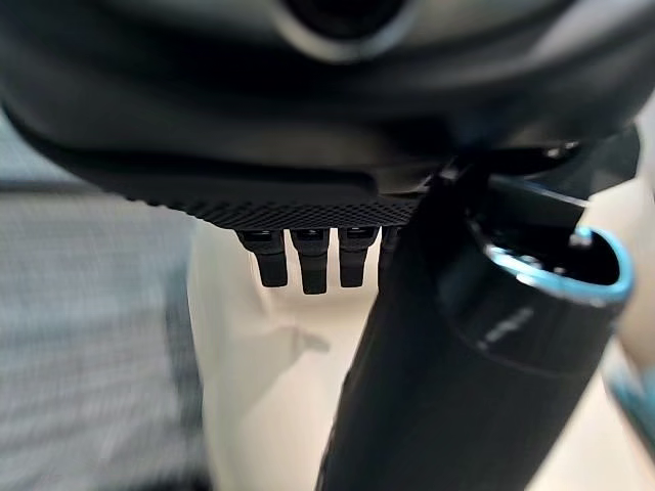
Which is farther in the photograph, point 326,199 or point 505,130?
point 326,199

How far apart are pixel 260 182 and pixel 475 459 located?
0.075 m

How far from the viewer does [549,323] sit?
51 millimetres

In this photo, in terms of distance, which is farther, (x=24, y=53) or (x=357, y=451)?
(x=357, y=451)

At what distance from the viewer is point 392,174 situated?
0.209ft

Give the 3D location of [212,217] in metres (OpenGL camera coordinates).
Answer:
(-0.037, 0.011, -0.087)

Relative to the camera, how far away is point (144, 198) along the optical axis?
0.071 m

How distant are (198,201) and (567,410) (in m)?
0.091

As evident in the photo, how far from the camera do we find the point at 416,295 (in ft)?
0.202

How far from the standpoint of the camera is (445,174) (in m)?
0.062

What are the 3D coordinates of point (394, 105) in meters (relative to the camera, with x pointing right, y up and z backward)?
(0.008, 0.024, -0.049)

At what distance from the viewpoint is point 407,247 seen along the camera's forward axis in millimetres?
67

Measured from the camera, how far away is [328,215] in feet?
0.296

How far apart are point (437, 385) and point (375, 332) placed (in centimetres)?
1.8

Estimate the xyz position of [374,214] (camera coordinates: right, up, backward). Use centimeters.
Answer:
(0.9, 1.2, -8.7)

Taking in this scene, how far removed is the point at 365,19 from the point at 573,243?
0.179ft

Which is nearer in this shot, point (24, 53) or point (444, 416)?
point (24, 53)

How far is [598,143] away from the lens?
0.054 metres

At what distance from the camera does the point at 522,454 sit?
0.066 m

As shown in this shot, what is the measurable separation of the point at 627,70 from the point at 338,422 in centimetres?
9.5
